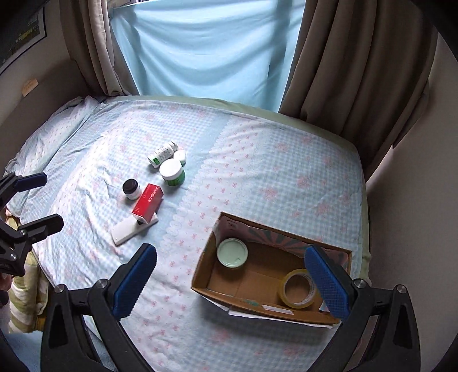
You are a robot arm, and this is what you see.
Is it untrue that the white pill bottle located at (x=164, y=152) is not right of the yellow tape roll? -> No
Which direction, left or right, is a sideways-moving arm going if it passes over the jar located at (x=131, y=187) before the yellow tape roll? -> Right
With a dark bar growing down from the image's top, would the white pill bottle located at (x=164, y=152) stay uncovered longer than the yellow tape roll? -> No
